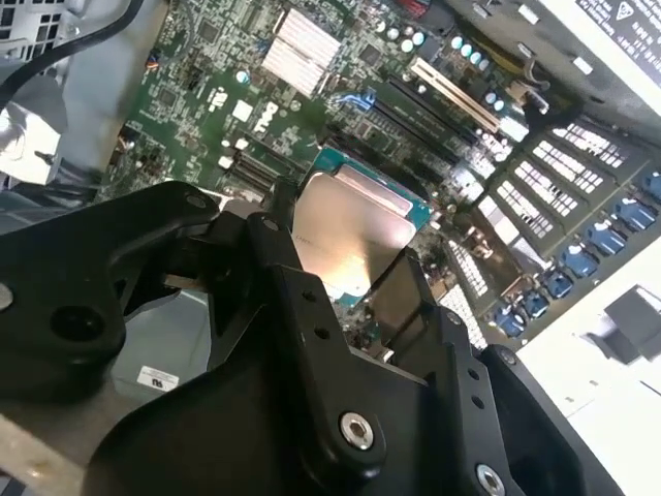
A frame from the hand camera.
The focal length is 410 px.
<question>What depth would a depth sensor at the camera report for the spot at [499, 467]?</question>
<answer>Looks like 69 millimetres.</answer>
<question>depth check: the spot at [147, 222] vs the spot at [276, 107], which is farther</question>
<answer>The spot at [276, 107], it's more distant.</answer>
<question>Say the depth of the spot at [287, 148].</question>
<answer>I'd say 339 millimetres.</answer>
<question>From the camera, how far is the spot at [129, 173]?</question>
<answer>That's 348 millimetres.</answer>
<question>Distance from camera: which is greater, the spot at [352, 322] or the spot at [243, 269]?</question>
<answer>The spot at [352, 322], it's more distant.</answer>
